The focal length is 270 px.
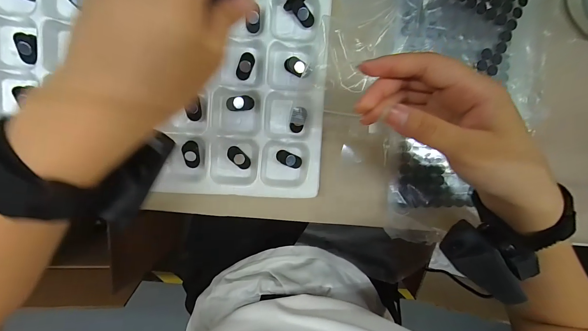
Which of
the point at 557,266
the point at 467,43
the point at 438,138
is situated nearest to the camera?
the point at 438,138

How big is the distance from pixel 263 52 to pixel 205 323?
12.95 inches

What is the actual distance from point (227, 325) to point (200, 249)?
0.466 feet

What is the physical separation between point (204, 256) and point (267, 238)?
95 millimetres

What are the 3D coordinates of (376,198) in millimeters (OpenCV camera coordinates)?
(80, 32, 268)

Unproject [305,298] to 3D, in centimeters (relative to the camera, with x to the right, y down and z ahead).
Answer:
(1.2, 13.7, 28.3)

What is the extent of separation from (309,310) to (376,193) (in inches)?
5.14

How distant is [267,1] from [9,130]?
0.195 m

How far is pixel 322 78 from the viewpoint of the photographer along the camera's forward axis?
0.242m

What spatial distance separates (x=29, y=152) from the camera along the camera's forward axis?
0.121 metres

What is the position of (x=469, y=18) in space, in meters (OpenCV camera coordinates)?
(0.162, -0.136, 0.253)

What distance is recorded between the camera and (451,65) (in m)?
0.153

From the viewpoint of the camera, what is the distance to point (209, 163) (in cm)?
23.9

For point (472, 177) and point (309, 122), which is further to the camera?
point (309, 122)

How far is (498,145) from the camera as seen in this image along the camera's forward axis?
5.73 inches

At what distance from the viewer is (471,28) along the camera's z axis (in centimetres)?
25.4

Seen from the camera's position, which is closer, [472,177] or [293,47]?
[472,177]

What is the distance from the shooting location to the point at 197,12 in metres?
0.121

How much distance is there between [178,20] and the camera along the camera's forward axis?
116 mm

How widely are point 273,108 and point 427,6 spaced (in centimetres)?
16.7

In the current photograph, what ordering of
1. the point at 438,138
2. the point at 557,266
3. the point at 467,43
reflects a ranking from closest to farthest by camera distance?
the point at 438,138 < the point at 557,266 < the point at 467,43

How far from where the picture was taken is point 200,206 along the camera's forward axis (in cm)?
26.2

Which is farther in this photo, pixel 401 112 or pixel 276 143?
pixel 276 143
